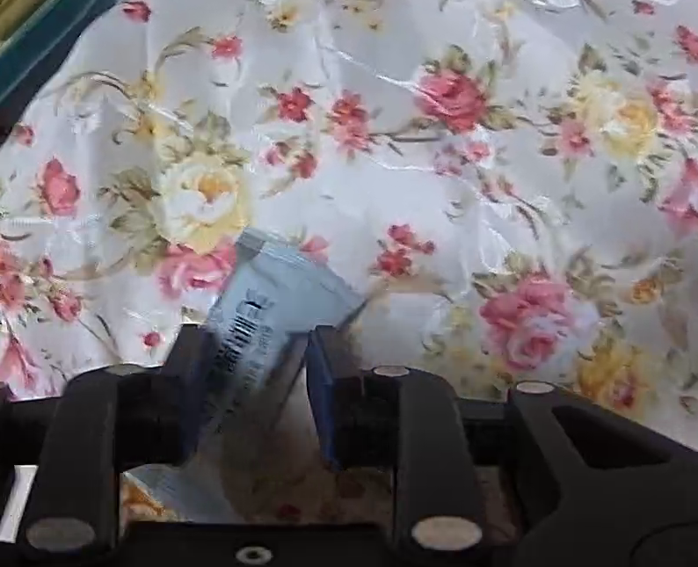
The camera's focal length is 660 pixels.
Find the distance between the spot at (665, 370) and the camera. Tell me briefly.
17.2 cm or so.
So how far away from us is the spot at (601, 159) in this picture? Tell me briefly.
19.2 cm or so.
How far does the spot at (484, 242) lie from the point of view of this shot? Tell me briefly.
Close to 18.8 cm.
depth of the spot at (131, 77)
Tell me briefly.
It's 19.1 cm away.
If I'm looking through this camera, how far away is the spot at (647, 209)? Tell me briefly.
I'd estimate 18.5 cm.
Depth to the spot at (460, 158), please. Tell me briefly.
Close to 19.3 cm.
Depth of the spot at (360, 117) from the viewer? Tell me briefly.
It's 19.4 cm away.
